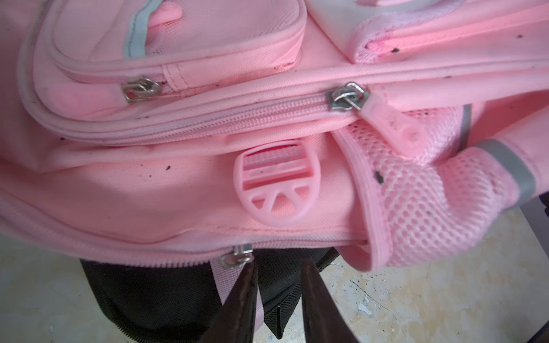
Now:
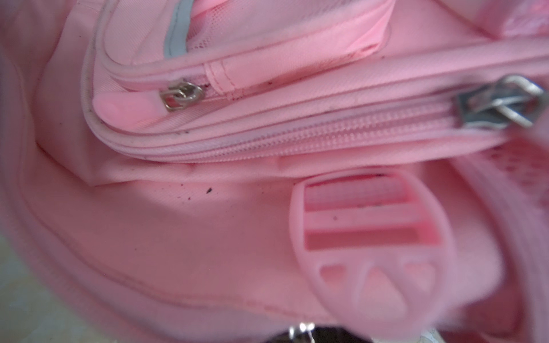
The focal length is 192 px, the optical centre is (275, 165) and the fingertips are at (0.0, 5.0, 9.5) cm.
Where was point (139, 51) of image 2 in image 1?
[96, 50]
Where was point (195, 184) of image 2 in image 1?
[155, 163]
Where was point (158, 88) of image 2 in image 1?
[118, 82]
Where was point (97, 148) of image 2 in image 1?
[39, 141]
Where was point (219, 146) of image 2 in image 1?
[176, 127]
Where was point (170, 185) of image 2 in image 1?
[130, 166]
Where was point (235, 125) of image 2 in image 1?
[189, 111]
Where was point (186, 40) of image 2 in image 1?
[144, 46]
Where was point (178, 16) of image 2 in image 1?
[135, 25]
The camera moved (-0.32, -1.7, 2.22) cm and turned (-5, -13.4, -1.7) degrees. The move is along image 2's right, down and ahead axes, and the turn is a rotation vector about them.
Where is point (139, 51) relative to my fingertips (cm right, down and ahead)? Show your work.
In image 1: (96, 50)
Lens distortion: small
Without the rotation = (96, 50) rotated by (5, 13.4, 1.7) degrees = (162, 43)
Shift in x = 162 - 139 = 23 px
Pixels from centre = 162 - 275 = -113 px
Depth = (focal length * move right - pixels from centre * move ahead) / shift = (192 * (-0.32) - (-113) * 2.22) / 23 = (-61.44 - (-250.86)) / 23 = 189.42 / 23 = 8.2 cm
Right of the camera: about -5.9 cm
Down from the camera: about -4.6 cm
From the fingertips = (right, down, depth) - fingertips = (-5.9, -4.6, 8.2) - (0.0, 5.0, 9.5) = (-5.9, -9.6, -1.3) cm
If I closed now, would that point be between the fingertips? no
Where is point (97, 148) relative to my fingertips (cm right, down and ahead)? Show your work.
In image 1: (39, 141)
Lens distortion: small
Without the rotation = (39, 141) rotated by (5, 13.4, 1.7) degrees = (126, 125)
Shift in x = 126 - 97 = 29 px
Pixels from centre = 126 - 275 = -149 px
Depth = (focal length * move right - pixels from centre * move ahead) / shift = (192 * (-0.32) - (-149) * 2.22) / 29 = (-61.44 - (-330.78)) / 29 = 269.34 / 29 = 9.3 cm
Right of the camera = (x - centre x) * depth / focal length = (97 - 275) * 9.3 / 192 = -8.6 cm
Down from the camera = (y - centre y) * depth / focal length = (148 - 165) * 9.3 / 192 = -0.8 cm
From the fingertips = (right, down, depth) - fingertips = (-8.6, -0.8, 9.3) - (0.0, 5.0, 9.5) = (-8.6, -5.8, -0.2) cm
If I closed now, would that point be between the fingertips? no
